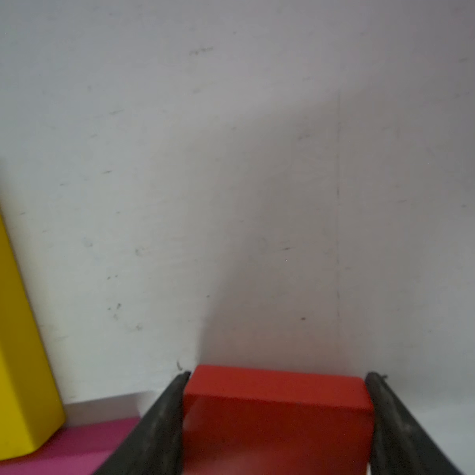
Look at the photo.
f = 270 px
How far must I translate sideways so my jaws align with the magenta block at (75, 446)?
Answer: 7.7 cm left.
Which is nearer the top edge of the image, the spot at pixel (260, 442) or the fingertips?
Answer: The fingertips are closer to the top edge than the spot at pixel (260, 442).
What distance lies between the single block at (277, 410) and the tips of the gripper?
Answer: It measures 1.5 cm.
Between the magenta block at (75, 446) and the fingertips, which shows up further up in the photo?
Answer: The fingertips are further up in the photo.
